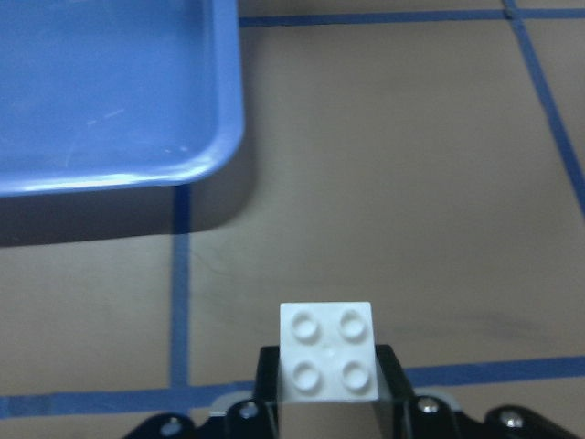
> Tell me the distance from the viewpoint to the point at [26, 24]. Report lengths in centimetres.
Close to 30.1 centimetres.
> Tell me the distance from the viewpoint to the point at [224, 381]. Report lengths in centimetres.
Close to 21.2 centimetres.
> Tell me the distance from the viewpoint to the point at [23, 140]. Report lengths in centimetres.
Close to 26.3 centimetres.
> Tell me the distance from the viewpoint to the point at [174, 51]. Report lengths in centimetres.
Close to 29.3 centimetres.
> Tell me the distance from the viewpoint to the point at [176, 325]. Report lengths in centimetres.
Close to 22.2 centimetres.
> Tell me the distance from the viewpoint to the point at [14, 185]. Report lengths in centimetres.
Close to 20.6 centimetres.
